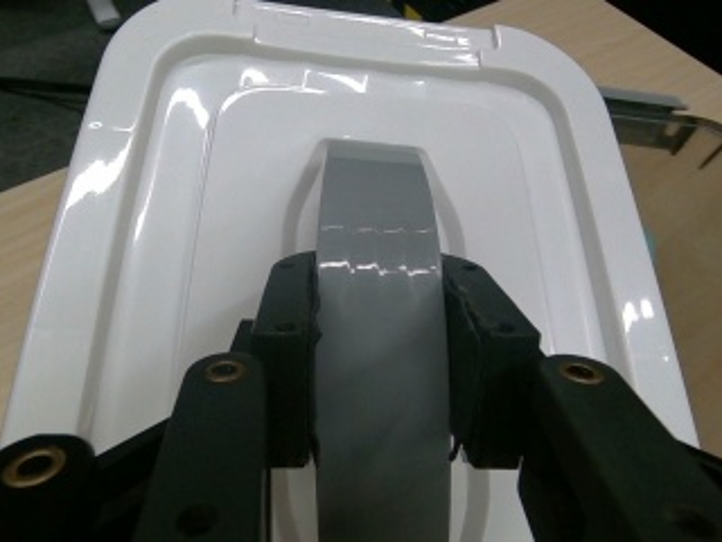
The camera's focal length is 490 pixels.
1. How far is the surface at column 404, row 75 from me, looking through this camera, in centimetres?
17.7
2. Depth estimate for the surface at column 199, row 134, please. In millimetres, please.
157
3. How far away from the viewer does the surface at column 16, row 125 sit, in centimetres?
123.5
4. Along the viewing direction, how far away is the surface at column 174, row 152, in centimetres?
15.1
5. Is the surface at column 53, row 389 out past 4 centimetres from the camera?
Yep.
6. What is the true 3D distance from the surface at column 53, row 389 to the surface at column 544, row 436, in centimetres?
9.0
